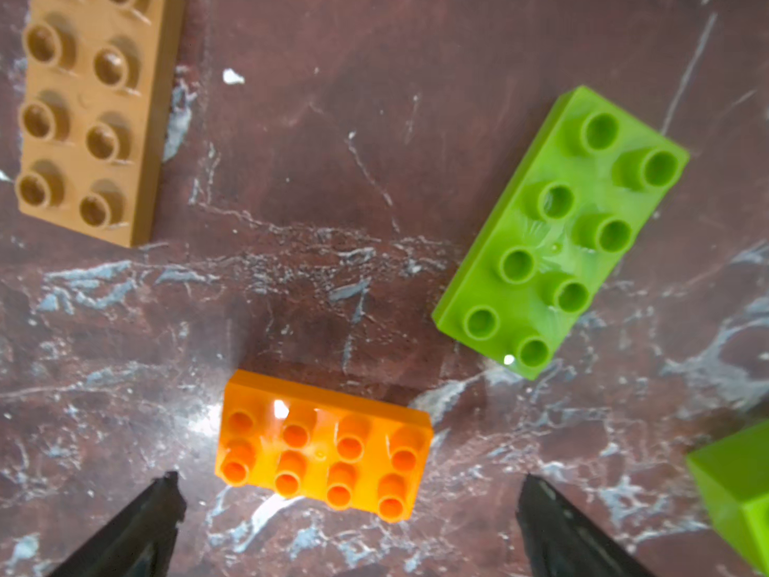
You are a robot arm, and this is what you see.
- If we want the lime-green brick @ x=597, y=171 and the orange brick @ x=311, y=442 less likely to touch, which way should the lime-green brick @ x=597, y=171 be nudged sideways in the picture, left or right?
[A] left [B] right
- B
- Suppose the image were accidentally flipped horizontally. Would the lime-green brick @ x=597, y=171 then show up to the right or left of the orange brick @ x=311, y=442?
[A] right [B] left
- B
